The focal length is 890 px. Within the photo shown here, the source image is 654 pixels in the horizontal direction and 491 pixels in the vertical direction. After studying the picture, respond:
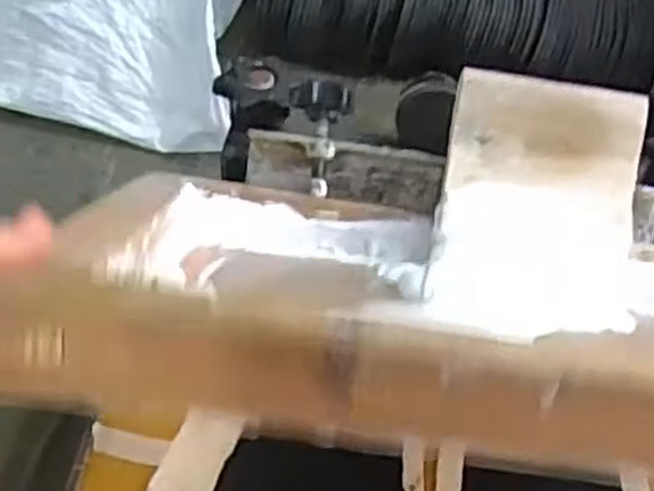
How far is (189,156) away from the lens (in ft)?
2.238

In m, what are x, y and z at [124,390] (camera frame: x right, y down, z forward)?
(-0.058, 0.042, 0.256)

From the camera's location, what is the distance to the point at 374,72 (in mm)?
752

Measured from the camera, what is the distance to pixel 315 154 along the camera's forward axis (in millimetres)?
495

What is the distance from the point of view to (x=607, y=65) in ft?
2.355

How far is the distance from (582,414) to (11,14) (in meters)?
0.541

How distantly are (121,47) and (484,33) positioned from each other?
28.3cm

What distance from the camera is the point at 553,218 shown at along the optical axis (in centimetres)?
45.6

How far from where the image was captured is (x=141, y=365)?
0.254m

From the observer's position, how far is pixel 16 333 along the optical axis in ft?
0.832

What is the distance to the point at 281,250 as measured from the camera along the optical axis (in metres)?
0.484

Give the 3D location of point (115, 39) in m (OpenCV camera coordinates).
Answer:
(-0.153, -0.148, 0.669)

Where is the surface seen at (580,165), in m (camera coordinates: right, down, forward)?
(0.131, -0.041, 0.459)

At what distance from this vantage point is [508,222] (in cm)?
45.6

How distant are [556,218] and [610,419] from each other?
220 millimetres
